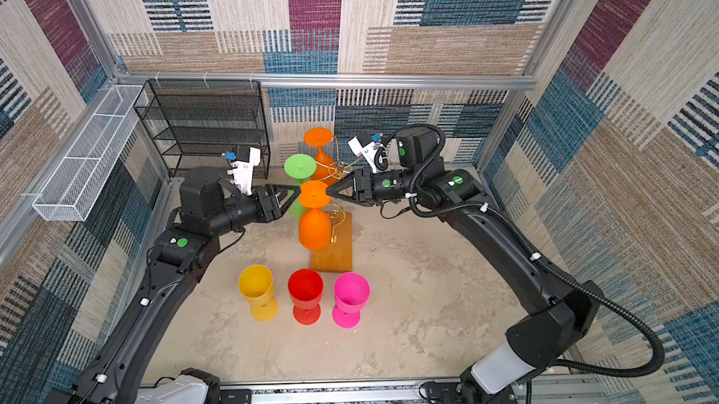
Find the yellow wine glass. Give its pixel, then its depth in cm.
(252, 284), 80.6 cm
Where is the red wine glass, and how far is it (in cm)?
(305, 294), 75.0 cm
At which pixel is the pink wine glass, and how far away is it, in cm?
(352, 291), 81.1 cm
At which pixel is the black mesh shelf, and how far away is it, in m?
(202, 122), 1.110 m
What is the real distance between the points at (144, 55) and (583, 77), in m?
1.137
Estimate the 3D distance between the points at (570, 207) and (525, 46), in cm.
46.4
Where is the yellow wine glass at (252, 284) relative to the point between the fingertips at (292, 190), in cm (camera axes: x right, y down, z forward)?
-10.5, 22.6, 13.3
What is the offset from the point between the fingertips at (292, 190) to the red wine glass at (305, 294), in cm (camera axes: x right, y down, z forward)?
2.6, 23.6, 7.6
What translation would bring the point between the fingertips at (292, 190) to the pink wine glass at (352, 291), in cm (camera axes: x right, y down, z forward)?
14.1, 24.5, 13.7
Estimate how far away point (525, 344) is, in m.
0.475
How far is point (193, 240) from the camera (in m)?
0.498
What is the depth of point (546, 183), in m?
0.934
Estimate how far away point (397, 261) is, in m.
0.994
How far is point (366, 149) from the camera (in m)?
0.662
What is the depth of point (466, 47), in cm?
92.7
